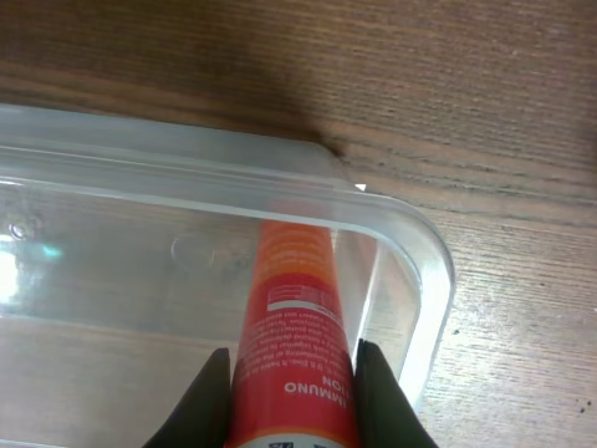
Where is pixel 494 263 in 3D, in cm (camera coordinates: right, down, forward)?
(9.2, 1.9, 19.8)

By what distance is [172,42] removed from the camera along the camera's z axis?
157 mm

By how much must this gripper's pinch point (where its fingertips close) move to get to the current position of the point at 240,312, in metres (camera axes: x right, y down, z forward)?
(-0.023, 0.012, 0.114)

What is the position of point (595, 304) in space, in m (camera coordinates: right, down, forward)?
(0.145, 0.039, 0.207)

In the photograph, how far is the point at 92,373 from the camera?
22.5 centimetres

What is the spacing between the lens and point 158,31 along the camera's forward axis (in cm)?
15.6

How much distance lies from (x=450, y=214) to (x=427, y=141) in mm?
36

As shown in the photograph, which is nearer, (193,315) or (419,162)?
(419,162)

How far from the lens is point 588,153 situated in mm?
177

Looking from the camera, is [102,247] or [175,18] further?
[102,247]

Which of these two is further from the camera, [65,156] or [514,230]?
[514,230]

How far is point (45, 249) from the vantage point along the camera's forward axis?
0.193 metres

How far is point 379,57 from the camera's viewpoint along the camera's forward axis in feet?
0.528

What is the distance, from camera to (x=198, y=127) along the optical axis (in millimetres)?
169

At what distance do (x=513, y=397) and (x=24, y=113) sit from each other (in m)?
0.286

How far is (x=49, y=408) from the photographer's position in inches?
9.34

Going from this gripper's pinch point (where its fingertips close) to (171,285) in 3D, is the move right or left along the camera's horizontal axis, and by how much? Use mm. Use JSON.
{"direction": "left", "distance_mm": 58}

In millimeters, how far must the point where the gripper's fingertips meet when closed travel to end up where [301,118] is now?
109

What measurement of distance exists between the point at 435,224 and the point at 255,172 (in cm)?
8.6

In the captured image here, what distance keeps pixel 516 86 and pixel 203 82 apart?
12.6cm

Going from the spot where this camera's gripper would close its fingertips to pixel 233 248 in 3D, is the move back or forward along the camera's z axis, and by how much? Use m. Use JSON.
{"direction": "forward", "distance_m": 0.099}

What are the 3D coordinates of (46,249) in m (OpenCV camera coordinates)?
(-0.126, 0.013, 0.193)

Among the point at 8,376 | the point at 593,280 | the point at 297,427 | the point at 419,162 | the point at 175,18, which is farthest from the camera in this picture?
the point at 8,376

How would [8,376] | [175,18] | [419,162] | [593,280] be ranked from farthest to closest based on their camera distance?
[8,376] → [593,280] → [419,162] → [175,18]

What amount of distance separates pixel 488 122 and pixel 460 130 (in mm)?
11

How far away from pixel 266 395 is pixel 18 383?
0.778ft

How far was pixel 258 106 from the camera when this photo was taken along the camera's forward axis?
0.167m
